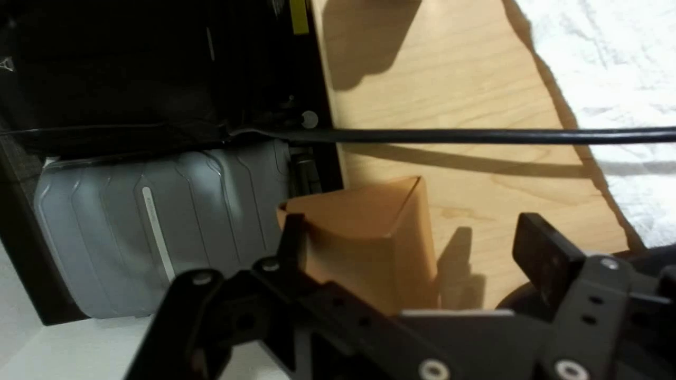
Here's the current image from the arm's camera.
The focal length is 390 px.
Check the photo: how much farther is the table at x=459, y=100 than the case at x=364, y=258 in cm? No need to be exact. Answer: approximately 3 cm
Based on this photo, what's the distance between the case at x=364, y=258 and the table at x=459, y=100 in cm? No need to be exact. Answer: approximately 9 cm
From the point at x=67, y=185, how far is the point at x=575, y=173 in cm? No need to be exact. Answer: approximately 84 cm
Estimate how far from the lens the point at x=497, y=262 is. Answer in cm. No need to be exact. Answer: approximately 21 cm
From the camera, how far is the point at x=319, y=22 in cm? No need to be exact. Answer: approximately 16 cm
